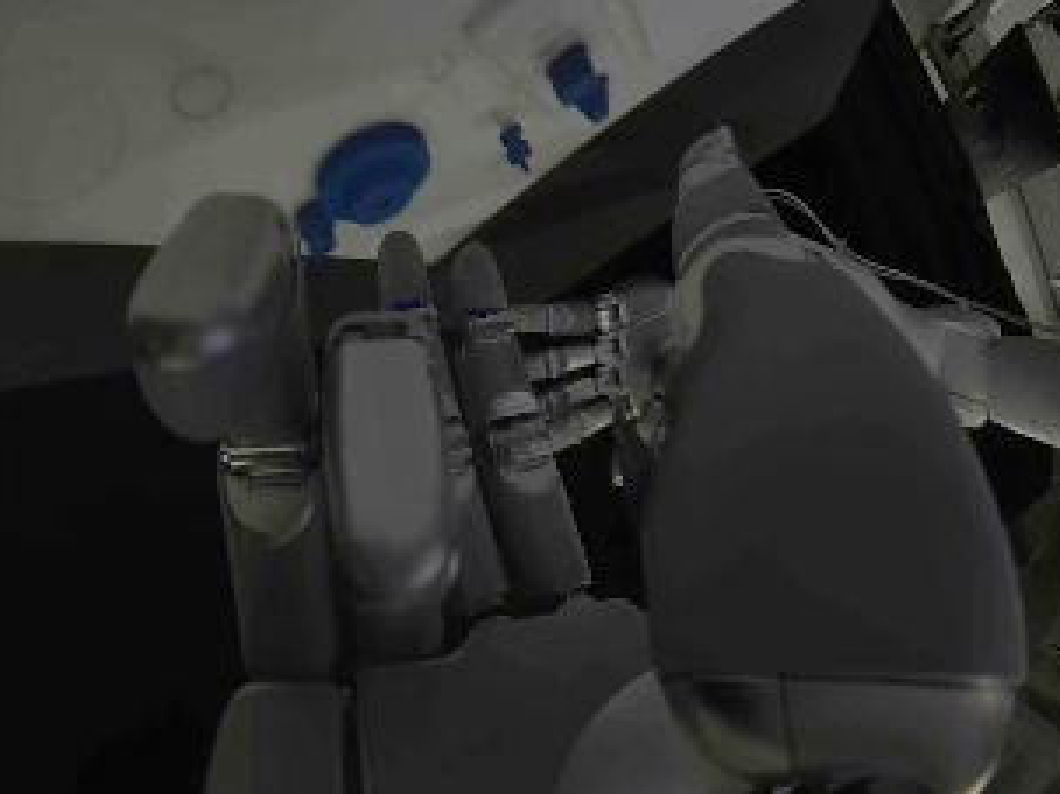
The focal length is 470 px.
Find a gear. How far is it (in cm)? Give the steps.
Position in the image: (369, 173)
Edge pixels: (372, 127), (372, 225)
Apparent size = 225 - 127 = 98 px
Physical size ≈ 4.3 cm
Depth = focal length · physical size / apparent size = 470 · 4.3 / 98 = 20.6 cm
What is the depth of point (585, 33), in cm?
21.7
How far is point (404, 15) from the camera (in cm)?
15.4
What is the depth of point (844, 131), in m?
1.118
